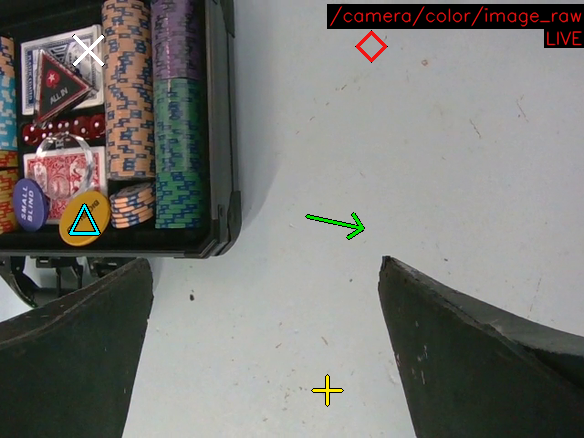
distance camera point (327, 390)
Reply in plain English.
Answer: The depth is 0.300 m.
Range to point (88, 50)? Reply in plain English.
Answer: Around 0.318 m.
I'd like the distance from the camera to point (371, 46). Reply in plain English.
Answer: About 0.285 m from the camera.
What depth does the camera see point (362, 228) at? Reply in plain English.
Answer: Depth: 0.290 m.
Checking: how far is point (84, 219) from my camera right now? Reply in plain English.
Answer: Close to 0.305 m.
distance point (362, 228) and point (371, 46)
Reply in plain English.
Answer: It comes to 0.131 m.
